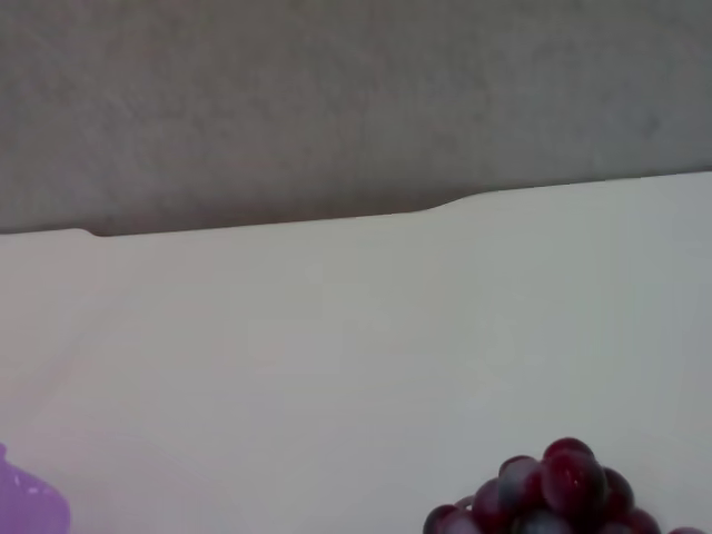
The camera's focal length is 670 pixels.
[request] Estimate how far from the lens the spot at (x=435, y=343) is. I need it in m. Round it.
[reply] 0.42 m
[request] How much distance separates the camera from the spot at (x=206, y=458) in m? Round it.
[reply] 0.39 m
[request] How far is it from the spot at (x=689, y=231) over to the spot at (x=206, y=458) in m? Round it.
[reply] 0.34 m
